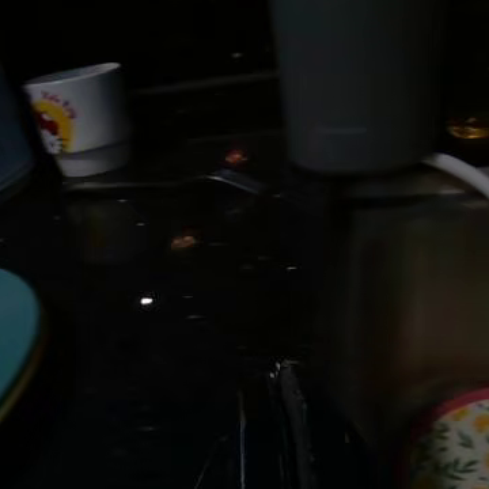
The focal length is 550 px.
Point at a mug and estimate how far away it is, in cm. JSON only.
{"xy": [78, 105], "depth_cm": 45.2}
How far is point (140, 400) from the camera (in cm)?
20.8
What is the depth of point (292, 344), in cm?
22.6
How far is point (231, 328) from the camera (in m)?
0.243
